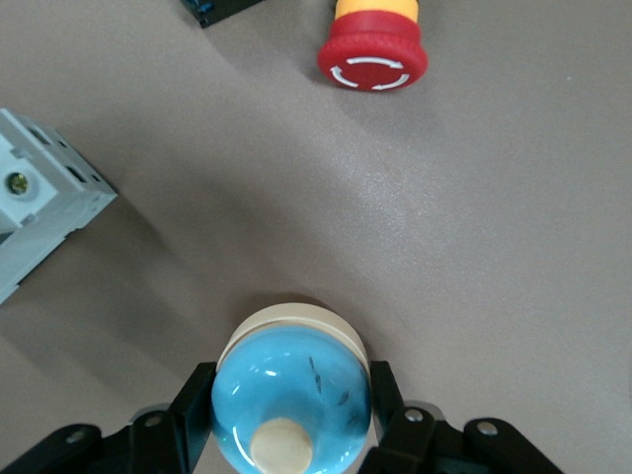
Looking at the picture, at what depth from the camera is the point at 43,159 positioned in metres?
0.119

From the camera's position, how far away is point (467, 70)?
6.07 inches

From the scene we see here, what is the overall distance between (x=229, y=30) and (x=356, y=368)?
0.136 metres

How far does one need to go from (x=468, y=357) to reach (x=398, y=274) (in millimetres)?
51

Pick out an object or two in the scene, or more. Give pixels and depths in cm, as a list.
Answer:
- bell [296,381]: 12.3 cm

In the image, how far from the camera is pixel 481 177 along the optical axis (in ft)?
0.525

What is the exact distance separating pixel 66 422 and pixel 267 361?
10.7 cm

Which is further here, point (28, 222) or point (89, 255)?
point (89, 255)

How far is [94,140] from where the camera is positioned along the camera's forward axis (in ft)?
0.492

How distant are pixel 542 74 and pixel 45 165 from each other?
18.7 cm

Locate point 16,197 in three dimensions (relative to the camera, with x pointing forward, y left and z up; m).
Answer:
(0.111, 0.088, 0.012)

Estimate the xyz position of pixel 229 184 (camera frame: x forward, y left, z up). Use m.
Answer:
(0.155, 0.036, 0.022)

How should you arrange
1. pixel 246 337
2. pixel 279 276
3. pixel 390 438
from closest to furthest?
pixel 390 438, pixel 246 337, pixel 279 276

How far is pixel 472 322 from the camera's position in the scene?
0.551 ft

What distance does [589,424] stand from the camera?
0.582 feet

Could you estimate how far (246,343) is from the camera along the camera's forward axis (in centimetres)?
13.5

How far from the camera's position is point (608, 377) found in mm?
175

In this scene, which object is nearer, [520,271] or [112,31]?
[112,31]
